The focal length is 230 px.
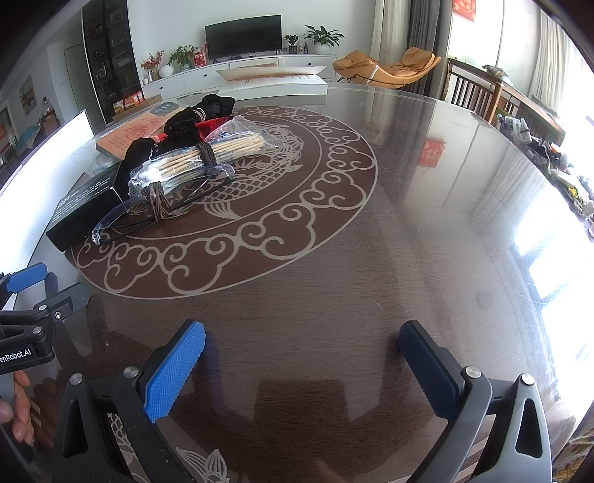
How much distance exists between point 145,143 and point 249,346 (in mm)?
220

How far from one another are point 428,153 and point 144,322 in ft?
1.059

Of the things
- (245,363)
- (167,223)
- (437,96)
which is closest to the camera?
(245,363)

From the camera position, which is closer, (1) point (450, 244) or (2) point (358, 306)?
(2) point (358, 306)

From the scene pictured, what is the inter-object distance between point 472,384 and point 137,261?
20.4cm

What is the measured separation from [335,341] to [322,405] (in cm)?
3.4

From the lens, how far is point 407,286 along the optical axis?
127 millimetres

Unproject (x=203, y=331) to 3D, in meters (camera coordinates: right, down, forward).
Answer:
(-0.048, 0.045, 0.105)

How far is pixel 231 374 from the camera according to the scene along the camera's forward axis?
0.098 m

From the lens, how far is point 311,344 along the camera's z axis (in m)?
0.108

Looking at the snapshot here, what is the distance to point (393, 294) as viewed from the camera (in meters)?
0.124

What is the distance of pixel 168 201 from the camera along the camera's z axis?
0.596 ft

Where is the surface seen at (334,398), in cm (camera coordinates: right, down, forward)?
(1.8, 7.4, 9.0)

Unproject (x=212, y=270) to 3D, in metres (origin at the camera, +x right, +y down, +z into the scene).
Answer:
(-0.053, 0.018, 0.136)

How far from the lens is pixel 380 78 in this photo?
4.754ft

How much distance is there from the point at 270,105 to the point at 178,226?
0.903 ft

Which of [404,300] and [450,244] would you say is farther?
[450,244]

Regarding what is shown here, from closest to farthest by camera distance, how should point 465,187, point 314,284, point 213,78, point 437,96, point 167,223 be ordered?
point 314,284 → point 167,223 → point 465,187 → point 437,96 → point 213,78

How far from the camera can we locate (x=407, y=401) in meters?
0.085

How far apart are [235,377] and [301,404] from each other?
35mm

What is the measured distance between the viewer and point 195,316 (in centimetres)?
11.7

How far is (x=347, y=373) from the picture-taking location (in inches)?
3.85
